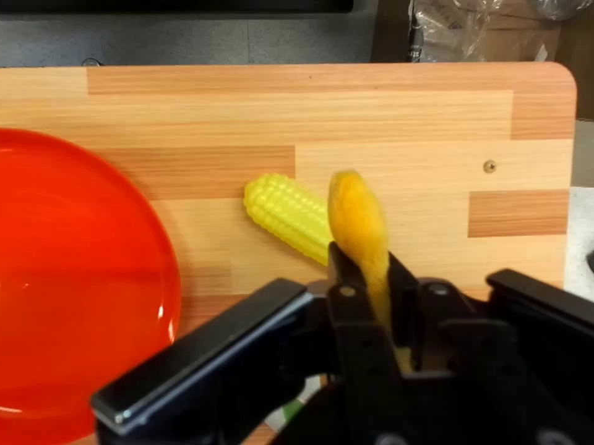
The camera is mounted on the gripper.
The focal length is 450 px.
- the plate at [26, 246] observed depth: 0.261 m
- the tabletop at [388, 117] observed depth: 0.281 m
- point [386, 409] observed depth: 0.074 m
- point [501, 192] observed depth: 0.293 m
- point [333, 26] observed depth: 0.836 m
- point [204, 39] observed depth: 0.815 m
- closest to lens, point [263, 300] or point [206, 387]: Point [206, 387]
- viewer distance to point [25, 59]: 0.794 m
